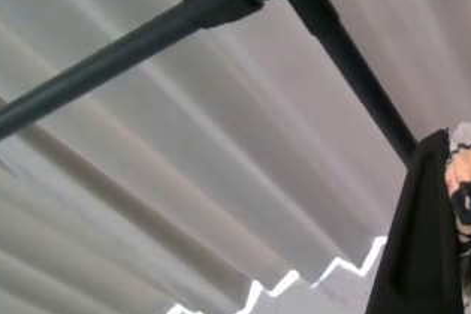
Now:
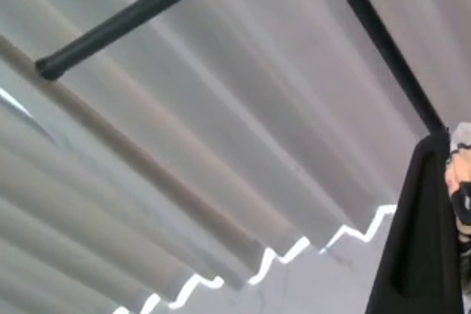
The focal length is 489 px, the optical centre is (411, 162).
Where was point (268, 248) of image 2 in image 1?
[255, 281]
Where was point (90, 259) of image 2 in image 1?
[61, 291]
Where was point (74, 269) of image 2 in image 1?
[44, 301]
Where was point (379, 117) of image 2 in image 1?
[377, 147]
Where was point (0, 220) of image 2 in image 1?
out of view
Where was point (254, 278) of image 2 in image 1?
[240, 313]
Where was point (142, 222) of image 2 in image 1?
[118, 254]
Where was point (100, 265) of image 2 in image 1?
[73, 297]
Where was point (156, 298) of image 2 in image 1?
out of view
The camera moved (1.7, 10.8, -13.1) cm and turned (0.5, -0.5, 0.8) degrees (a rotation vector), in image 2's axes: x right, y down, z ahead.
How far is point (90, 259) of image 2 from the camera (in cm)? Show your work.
In image 1: (61, 291)
Lens distortion: small
Corrected for the turn = (61, 291) rotated by (-0.5, 0.5, -0.8) degrees = (68, 300)
Shift in y = 300 - 259 = 41 px
Pixels from centre = 300 - 162 = 138 px
Depth = (focal length · move down - pixels from centre · move ahead) / shift = (489 · 10.8 - 138 · (-13.1)) / 41 = (5281.2 - (-1807.8)) / 41 = 7089 / 41 = 172.9 cm
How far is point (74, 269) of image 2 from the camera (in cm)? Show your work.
In image 1: (44, 301)
Lens distortion: too large to triangulate
Estimated depth ≈ 173.4 cm
